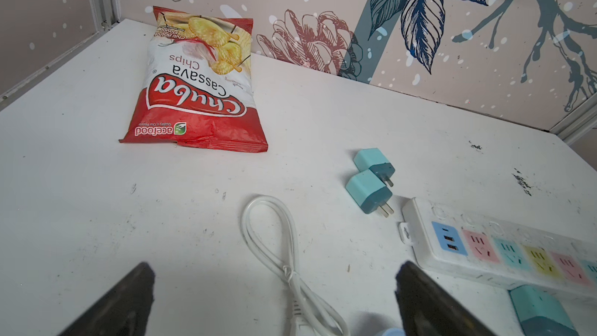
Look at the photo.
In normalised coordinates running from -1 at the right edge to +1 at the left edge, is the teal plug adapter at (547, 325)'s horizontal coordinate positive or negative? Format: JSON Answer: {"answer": "negative"}
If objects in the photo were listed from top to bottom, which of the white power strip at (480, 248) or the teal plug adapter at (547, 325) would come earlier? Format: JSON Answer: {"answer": "the white power strip"}
